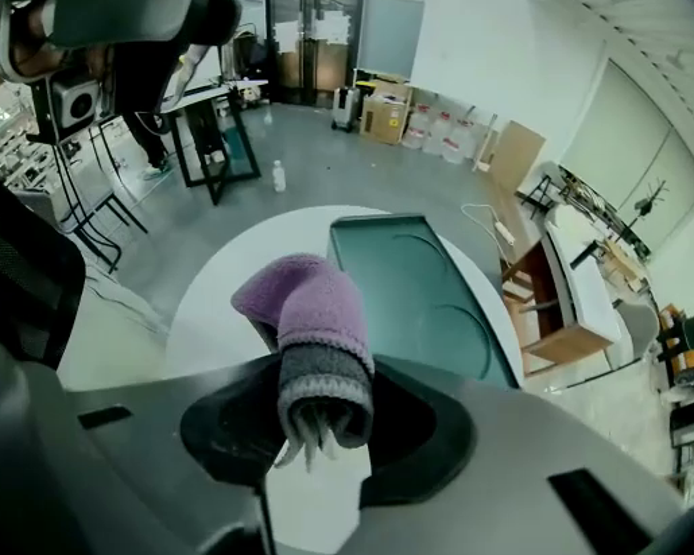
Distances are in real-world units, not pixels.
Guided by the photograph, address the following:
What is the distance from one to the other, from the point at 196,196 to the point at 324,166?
114.6cm

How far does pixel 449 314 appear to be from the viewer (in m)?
0.204

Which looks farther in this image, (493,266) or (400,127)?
(400,127)

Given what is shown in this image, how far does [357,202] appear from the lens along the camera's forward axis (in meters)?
1.445

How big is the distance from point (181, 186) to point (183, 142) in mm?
1203

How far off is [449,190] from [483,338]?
196.1 cm

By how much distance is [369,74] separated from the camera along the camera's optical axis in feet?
7.064

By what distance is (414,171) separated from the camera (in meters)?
1.842

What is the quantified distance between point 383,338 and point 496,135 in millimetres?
3326

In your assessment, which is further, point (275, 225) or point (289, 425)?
point (275, 225)

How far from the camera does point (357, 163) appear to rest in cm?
178.8

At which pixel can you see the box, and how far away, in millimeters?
(426, 291), 217 millimeters

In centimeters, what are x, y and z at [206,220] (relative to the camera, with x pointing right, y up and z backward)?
(-96.0, 37.9, -117.6)

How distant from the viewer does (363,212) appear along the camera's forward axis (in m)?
0.385

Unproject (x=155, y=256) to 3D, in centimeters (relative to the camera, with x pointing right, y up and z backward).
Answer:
(-119.9, 10.2, -96.9)

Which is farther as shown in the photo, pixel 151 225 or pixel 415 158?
pixel 415 158

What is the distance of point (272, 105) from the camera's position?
281.1cm

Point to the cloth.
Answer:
[305, 311]

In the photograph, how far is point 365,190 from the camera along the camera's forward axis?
1550 mm
